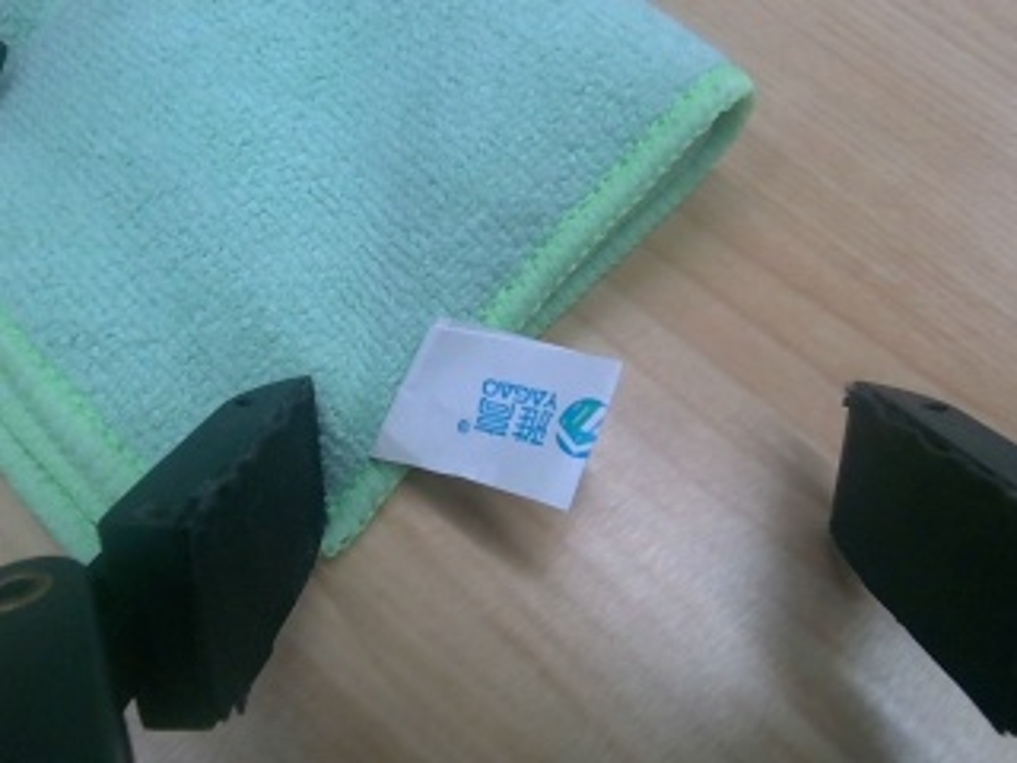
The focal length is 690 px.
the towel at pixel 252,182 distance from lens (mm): 107
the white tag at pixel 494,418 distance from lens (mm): 89
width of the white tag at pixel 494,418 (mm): 26
